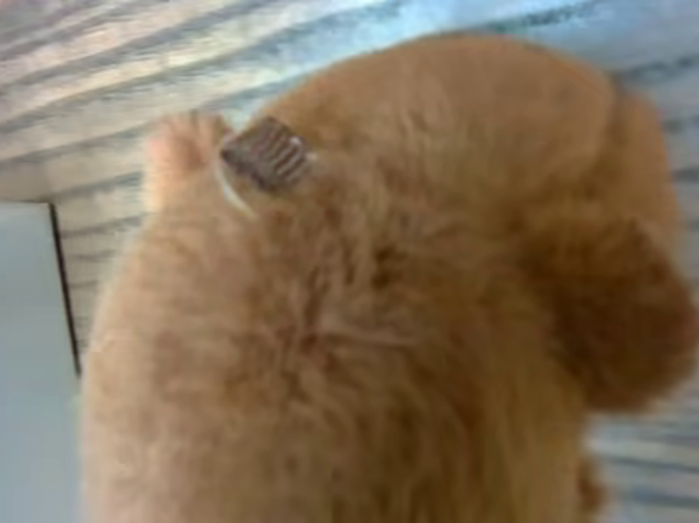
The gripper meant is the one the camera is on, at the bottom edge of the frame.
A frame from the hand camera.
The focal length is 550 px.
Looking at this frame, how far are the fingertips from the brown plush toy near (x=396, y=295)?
~5.0cm
